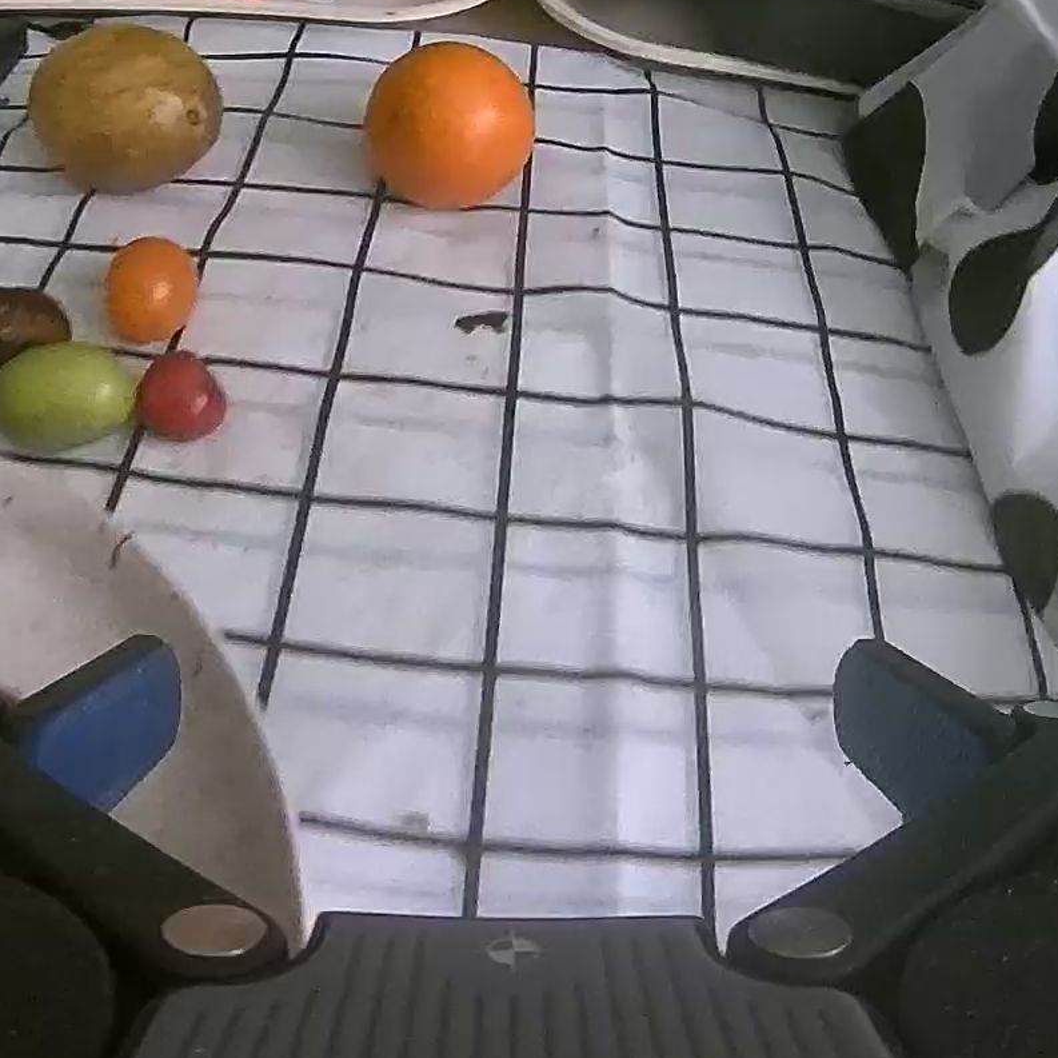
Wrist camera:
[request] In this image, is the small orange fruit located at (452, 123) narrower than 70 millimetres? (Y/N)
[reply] Y.
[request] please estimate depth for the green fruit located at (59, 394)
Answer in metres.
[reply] 0.222 metres.
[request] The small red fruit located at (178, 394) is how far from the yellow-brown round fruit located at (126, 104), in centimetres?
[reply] 10.0 centimetres.
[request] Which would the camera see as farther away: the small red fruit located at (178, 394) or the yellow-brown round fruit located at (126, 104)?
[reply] The yellow-brown round fruit.
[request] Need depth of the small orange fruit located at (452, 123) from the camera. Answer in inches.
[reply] 11.1 inches.
